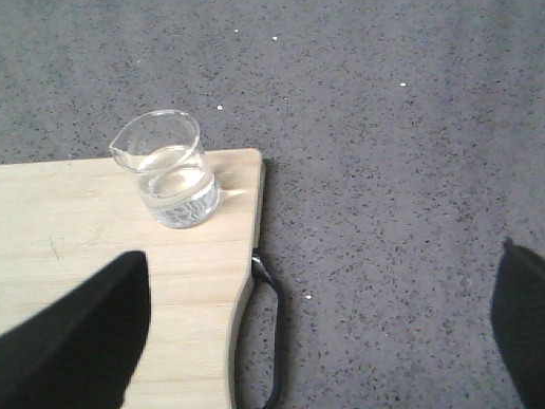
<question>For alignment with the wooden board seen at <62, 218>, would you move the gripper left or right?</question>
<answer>left</answer>
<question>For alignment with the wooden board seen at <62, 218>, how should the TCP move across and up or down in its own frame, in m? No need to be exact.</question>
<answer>left by 0.17 m; down by 0.09 m</answer>
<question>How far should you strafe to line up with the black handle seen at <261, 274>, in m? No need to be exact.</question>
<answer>left by 0.04 m</answer>
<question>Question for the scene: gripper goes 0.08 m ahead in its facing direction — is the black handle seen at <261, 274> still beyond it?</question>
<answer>yep</answer>
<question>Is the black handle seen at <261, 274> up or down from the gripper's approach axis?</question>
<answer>down</answer>
